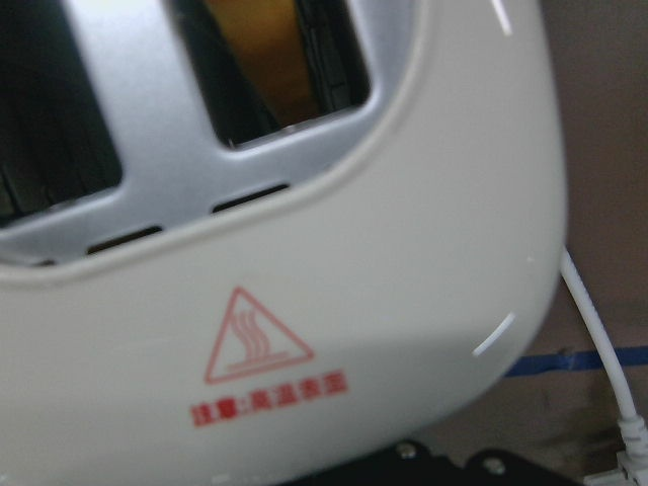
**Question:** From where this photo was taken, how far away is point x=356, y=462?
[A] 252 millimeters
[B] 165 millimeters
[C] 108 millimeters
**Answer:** [C]

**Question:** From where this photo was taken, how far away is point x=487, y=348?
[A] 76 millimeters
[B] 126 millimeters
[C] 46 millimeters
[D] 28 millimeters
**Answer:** [A]

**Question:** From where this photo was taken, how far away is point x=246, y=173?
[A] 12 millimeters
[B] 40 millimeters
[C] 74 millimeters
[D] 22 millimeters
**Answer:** [C]

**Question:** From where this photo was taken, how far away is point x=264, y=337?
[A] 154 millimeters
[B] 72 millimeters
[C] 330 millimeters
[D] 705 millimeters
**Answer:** [B]

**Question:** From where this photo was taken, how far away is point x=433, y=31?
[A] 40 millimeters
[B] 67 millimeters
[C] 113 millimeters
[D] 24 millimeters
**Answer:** [B]

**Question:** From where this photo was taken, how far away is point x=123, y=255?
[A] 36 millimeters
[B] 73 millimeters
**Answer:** [B]

